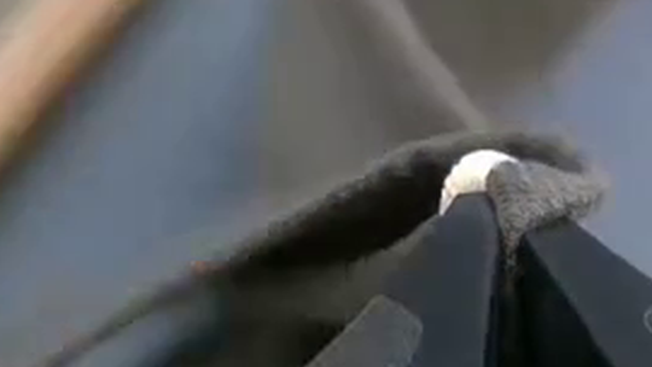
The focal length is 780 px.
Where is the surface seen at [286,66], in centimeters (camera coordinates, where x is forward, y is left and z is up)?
(54.5, 2.6, 8.2)

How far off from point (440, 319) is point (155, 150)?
0.425 meters

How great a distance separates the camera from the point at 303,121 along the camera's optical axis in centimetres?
52.4

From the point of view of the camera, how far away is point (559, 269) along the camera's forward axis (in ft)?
0.262

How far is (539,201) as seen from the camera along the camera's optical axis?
96 millimetres

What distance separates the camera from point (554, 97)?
1.990 feet

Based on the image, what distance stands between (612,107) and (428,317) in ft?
1.971

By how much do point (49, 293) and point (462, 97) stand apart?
293 millimetres

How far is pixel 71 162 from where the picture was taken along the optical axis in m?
0.459

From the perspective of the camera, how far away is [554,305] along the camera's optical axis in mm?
78

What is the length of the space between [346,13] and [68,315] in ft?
0.954

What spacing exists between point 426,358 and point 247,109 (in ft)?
1.504

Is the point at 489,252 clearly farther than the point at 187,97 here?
No

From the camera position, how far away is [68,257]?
43.2cm

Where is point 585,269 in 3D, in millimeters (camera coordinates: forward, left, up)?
(79, -27, -9)

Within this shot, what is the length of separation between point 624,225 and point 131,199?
1.125ft

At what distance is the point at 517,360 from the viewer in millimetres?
94

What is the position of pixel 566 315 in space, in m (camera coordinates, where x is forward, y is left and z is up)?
(0.074, -0.023, -0.013)

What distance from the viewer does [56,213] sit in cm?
44.2
